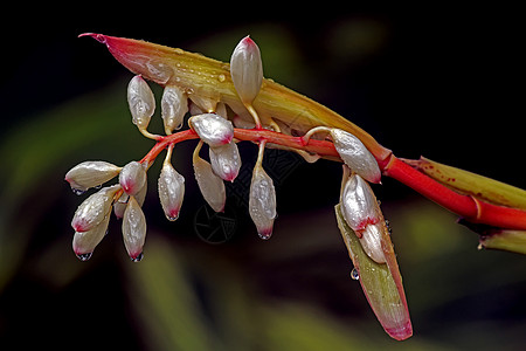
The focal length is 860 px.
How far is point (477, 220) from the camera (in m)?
0.301
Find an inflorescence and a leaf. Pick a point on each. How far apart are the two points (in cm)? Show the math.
Inflorescence: pixel (217, 167), depth ≈ 26.0 cm
Leaf: pixel (379, 284), depth ≈ 26.6 cm
Offset across the image ≈ 6.1 cm
Depth offset = 26.6 - 26.0 = 0.6 cm
Straight-line distance = sqrt(offset across the image^2 + depth offset^2) = sqrt(6.1^2 + 0.6^2) = 6.1 cm
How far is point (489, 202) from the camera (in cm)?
30.7
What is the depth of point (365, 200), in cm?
26.5
